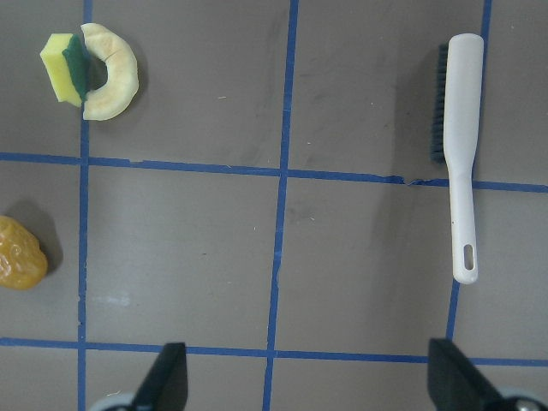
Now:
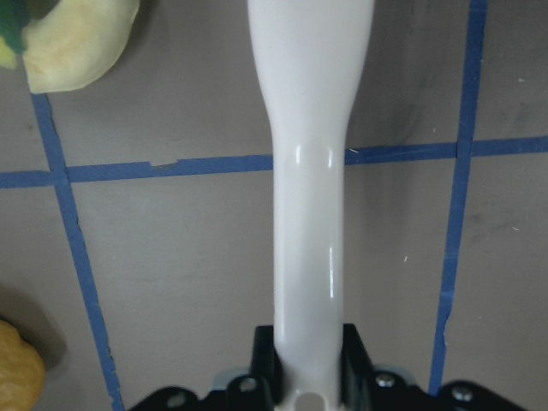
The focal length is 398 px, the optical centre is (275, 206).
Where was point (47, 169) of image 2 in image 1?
[79, 157]
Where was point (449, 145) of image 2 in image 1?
[276, 169]
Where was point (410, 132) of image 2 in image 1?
[256, 161]
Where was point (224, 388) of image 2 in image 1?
on the gripper
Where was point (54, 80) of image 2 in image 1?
[94, 114]
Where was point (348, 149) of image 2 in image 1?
[226, 165]
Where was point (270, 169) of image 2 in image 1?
[187, 170]
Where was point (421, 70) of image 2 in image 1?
[261, 133]
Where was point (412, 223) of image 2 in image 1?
[258, 209]
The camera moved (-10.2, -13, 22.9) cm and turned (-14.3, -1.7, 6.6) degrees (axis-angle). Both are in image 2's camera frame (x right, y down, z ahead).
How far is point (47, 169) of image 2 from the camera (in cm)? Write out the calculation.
Same point in image 1: (79, 157)
Lens distortion: small
Without the rotation = (79, 157) rotated by (14.3, 1.7, -6.6) degrees = (72, 76)
Parallax in y = 76 − 169 = -93 px
Pixels from centre = 76 − 206 = -130 px
Depth = (focal length × move down − pixels from centre × move ahead) / parallax = (398 × (-13) − (-130) × 22.9) / (-93) = (-5174 − (-2977)) / (-93) = -2197 / (-93) = 23.6 cm
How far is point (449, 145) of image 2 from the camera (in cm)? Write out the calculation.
Same point in image 1: (276, 169)
Lens distortion: small
Without the rotation = (276, 169) rotated by (14.3, 1.7, -6.6) degrees = (278, 64)
Parallax in x = 278 − 449 = -171 px
Pixels from centre = 278 − 275 = 3 px
Depth = (focal length × move right − pixels from centre × move ahead) / parallax = (398 × (-10.2) − 3 × 22.9) / (-171) = (-4059.6 − 68.7) / (-171) = -4128.3 / (-171) = 24.1 cm
